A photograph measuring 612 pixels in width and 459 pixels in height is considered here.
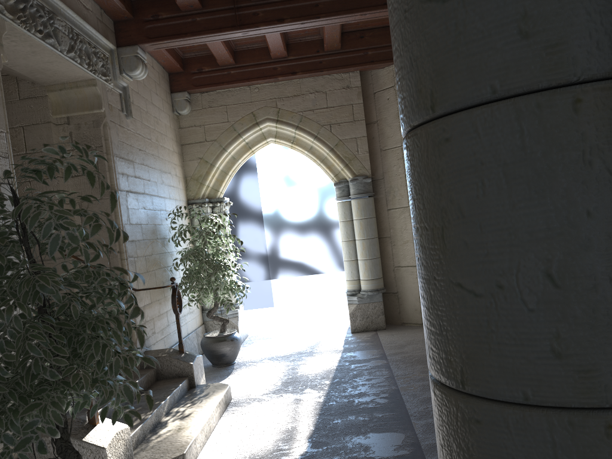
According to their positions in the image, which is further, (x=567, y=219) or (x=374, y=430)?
(x=374, y=430)

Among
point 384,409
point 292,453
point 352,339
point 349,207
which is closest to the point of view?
point 292,453

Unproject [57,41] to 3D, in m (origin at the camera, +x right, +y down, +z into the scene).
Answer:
(-1.58, -1.36, 3.38)

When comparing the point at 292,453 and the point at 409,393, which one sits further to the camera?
the point at 409,393

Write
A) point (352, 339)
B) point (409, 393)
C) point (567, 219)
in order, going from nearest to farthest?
1. point (567, 219)
2. point (409, 393)
3. point (352, 339)

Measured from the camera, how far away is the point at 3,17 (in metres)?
2.82

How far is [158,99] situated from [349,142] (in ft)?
6.90

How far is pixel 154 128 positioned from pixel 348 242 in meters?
2.47

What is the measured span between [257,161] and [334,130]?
2201mm

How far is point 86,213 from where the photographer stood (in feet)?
5.75

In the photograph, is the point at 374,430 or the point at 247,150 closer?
the point at 374,430

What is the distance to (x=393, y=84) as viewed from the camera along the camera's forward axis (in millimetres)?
5880

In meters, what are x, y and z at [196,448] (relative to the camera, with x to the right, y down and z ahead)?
(-0.63, 1.12, 3.04)

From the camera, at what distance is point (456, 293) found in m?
0.44

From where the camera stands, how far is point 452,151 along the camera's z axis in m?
0.42

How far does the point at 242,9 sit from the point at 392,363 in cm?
322

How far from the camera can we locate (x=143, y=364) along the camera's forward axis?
4.13 meters

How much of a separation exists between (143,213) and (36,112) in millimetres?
1121

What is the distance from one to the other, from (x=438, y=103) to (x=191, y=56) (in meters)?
6.00

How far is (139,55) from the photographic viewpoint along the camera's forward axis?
445 centimetres

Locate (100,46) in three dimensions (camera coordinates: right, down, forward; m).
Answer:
(-1.58, -1.59, 4.05)

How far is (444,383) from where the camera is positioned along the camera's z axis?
18.6 inches

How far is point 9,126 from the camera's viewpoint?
13.1 ft
